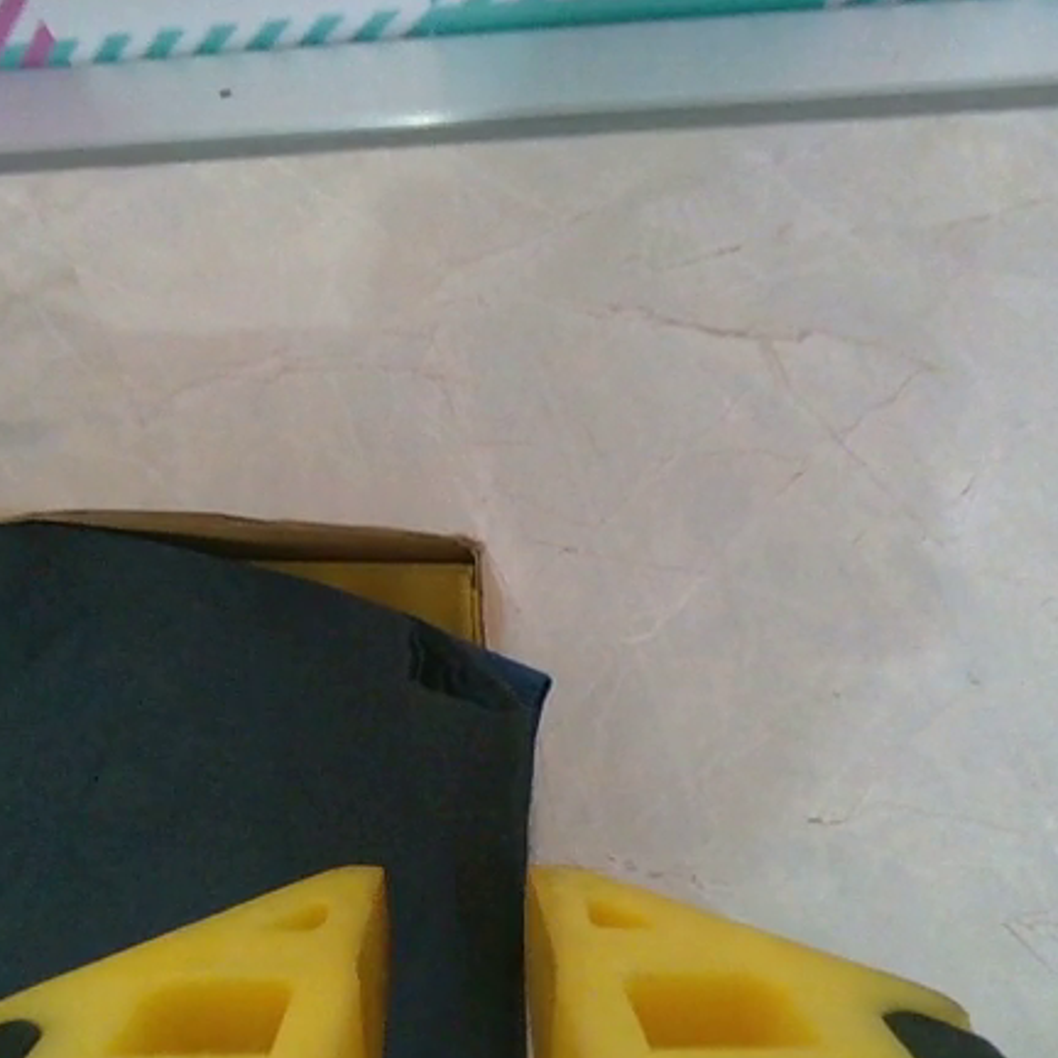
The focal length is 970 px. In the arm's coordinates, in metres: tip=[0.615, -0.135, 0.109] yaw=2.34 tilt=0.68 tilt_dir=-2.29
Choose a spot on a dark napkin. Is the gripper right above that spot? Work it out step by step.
Dark napkin: pixel (47, 772)
Where the gripper would land: (482, 853)
Error right in the image ≈ -0.060 m
Error up in the image ≈ 0.015 m
Image right, in the arm's axes = (cos(yaw), sin(yaw)) = (cos(2.34), sin(2.34)) = (-0.696, 0.718)
Image up, in the arm's axes = (-sin(yaw), cos(yaw)) = (-0.718, -0.696)
Move = error right × image right + error up × image up = -0.060 × (-0.696, 0.718) + 0.015 × (-0.718, -0.696) = (0.031, -0.054) m
New position = tip + move = (0.615, -0.135) + (0.031, -0.054) = (0.646, -0.189) m
Length of the move = √(0.031² + (-0.054)²) = 0.062 m
Lined up (within 0.02 m)? 0.062 ≥ 0.02, so no
